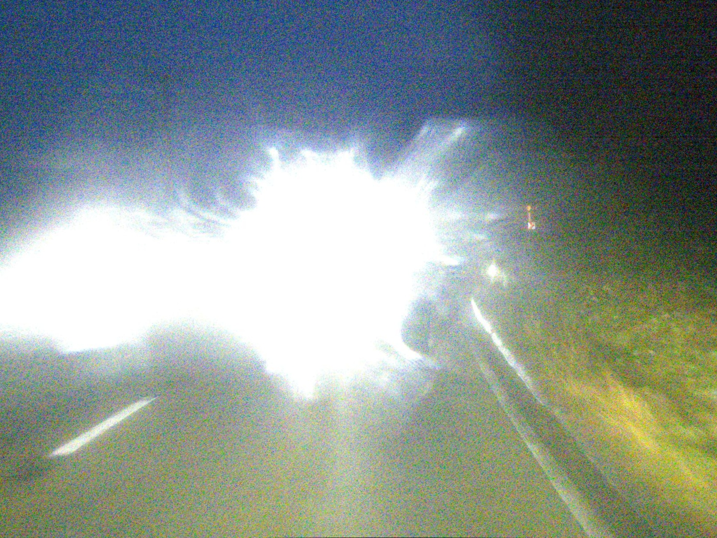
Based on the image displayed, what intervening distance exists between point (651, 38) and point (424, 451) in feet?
36.2

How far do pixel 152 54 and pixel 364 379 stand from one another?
18134mm

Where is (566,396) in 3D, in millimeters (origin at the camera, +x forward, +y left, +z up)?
(14251, -1931, -1175)

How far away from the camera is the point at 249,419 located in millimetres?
13207

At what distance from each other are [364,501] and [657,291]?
11.3 meters

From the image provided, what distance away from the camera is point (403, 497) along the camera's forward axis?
9268mm

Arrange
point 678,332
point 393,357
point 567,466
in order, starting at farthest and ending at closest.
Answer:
point 393,357, point 678,332, point 567,466

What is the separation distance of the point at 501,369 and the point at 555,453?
25.5 ft

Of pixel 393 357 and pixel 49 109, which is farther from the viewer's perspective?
pixel 49 109

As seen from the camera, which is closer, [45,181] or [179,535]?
[179,535]

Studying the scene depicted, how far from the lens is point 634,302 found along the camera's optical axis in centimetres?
2017

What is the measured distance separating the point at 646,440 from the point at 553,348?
28.5 ft

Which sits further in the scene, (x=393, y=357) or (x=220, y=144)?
(x=220, y=144)

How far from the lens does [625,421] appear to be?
1079 centimetres

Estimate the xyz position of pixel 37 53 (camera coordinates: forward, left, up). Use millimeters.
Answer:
(33207, 6922, 4621)

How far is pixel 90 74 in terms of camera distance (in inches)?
1314

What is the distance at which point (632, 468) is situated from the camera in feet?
32.5

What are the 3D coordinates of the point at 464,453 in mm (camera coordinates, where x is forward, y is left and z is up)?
(11159, -773, -1333)

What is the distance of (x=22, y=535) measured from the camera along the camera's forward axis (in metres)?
7.96

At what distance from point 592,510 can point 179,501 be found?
7.91 ft

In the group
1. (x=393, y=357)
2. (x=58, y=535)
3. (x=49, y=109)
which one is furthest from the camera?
(x=49, y=109)

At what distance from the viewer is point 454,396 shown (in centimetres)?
1520

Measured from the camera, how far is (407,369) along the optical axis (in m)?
18.7
